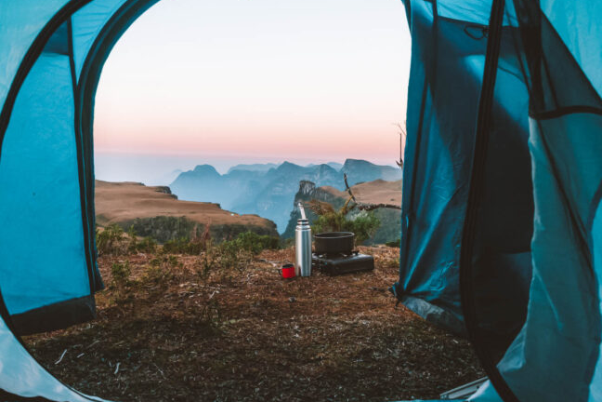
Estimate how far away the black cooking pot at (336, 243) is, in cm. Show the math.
Edge pixels: (314, 243), (354, 243)
True size ≈ 36.8 cm
Size in the image = 354 - 314 = 40 px
Focal length ≈ 440 px
Distance = focal length · true size / size in the image = 440 · 36.8 / 40 = 404.8 cm
